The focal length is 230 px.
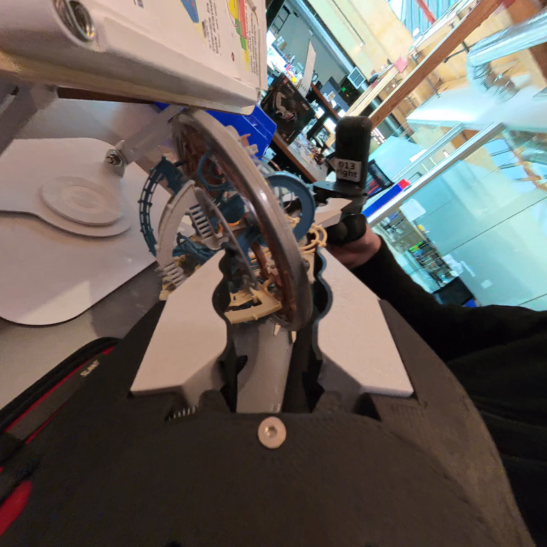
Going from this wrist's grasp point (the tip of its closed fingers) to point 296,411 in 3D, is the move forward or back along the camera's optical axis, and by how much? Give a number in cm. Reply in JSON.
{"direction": "forward", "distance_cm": 9.4}

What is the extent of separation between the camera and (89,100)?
1.085 ft

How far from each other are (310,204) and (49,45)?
14.1cm

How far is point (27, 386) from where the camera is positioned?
0.465 ft

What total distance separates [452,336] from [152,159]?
567 mm

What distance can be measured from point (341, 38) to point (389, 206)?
3991 mm

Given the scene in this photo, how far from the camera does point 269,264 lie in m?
0.157

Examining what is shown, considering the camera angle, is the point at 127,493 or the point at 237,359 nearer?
the point at 127,493

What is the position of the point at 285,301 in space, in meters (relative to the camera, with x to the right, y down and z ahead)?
(0.007, 0.018, 0.147)

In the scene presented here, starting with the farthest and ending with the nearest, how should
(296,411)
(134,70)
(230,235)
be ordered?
(296,411) > (230,235) > (134,70)

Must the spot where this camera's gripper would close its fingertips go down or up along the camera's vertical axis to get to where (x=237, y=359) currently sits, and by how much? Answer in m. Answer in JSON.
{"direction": "down", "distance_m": 0.109}

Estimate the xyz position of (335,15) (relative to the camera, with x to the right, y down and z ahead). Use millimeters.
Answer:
(1293, -5357, 4766)

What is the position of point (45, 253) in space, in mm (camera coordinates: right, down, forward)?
(-186, -17, 188)

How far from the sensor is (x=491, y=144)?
3356 millimetres

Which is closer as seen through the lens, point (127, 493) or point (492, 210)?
point (127, 493)

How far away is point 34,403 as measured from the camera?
5.30 inches

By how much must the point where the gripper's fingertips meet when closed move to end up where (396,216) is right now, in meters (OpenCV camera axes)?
(2.257, -1.025, 4.071)

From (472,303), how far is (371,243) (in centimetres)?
282.5

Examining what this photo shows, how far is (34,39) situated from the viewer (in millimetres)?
72

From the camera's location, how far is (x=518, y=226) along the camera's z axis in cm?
201.3

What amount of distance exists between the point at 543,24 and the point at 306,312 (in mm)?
3810

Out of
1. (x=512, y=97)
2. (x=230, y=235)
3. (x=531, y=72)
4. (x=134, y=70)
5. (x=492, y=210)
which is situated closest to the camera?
(x=134, y=70)

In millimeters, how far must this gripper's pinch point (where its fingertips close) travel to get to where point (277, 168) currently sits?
627

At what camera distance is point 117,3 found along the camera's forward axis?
103 millimetres

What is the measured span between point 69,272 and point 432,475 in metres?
0.252

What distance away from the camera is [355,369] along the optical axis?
6.6cm

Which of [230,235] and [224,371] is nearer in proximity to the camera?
[224,371]
